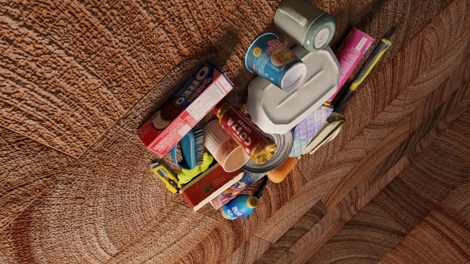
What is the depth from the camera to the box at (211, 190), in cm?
89.6
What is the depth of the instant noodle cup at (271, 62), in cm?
72.1
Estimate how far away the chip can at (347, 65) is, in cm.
92.9
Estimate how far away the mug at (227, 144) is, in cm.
79.4
